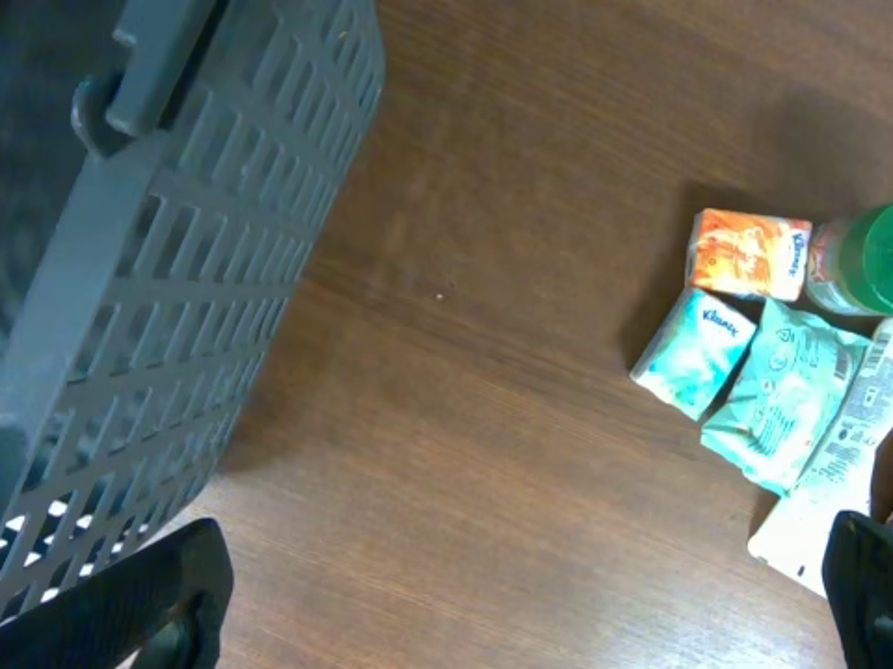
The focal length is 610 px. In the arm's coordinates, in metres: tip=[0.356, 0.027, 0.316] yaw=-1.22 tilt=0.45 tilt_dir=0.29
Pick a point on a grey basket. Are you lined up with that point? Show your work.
Grey basket: pixel (222, 138)
Spot straight below the gripper: (516, 379)
Offset right in the picture ≈ -0.104 m
Offset up in the picture ≈ 0.100 m
Picture right, in the arm's axes = (cos(yaw), sin(yaw)) = (cos(-1.22), sin(-1.22)) = (0.344, -0.939)
Picture up, in the arm's axes = (-sin(yaw), cos(yaw)) = (0.939, 0.344)
Move = offset right · picture right + offset up · picture up = -0.104 · (0.344, -0.939) + 0.100 · (0.939, 0.344) = (0.058, 0.132) m
New position = tip + move = (0.356, 0.027) + (0.058, 0.132) = (0.414, 0.159) m
Distance to move = √(0.058² + 0.132²) = 0.144 m
Lined up (within 0.02 m)? 0.144 ≥ 0.02, so no
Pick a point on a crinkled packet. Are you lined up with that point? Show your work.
Crinkled packet: pixel (763, 430)
Spot straight below the gripper: (516, 379)
Offset right in the picture ≈ 0.157 m
Offset up in the picture ≈ -0.027 m
Picture right, in the arm's axes = (cos(yaw), sin(yaw)) = (cos(-1.22), sin(-1.22)) = (0.344, -0.939)
Picture up, in the arm's axes = (-sin(yaw), cos(yaw)) = (0.939, 0.344)
Move = offset right · picture right + offset up · picture up = 0.157 · (0.344, -0.939) + (-0.027) · (0.939, 0.344) = (0.029, -0.157) m
New position = tip + move = (0.356, 0.027) + (0.029, -0.157) = (0.385, -0.130) m
Distance to move = √(0.029² + (-0.157)²) = 0.160 m
Lined up (within 0.02 m)? 0.160 ≥ 0.02, so no
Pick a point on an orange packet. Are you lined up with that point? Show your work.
Orange packet: pixel (746, 251)
Spot straight below the gripper: (516, 379)
Offset right in the picture ≈ 0.149 m
Offset up in the picture ≈ 0.088 m
Picture right, in the arm's axes = (cos(yaw), sin(yaw)) = (cos(-1.22), sin(-1.22)) = (0.344, -0.939)
Picture up, in the arm's axes = (-sin(yaw), cos(yaw)) = (0.939, 0.344)
Move = offset right · picture right + offset up · picture up = 0.149 · (0.344, -0.939) + 0.088 · (0.939, 0.344) = (0.134, -0.110) m
New position = tip + move = (0.356, 0.027) + (0.134, -0.110) = (0.490, -0.083) m
Distance to move = √(0.134² + (-0.110)²) = 0.173 m
Lined up (within 0.02 m)? 0.173 ≥ 0.02, so no
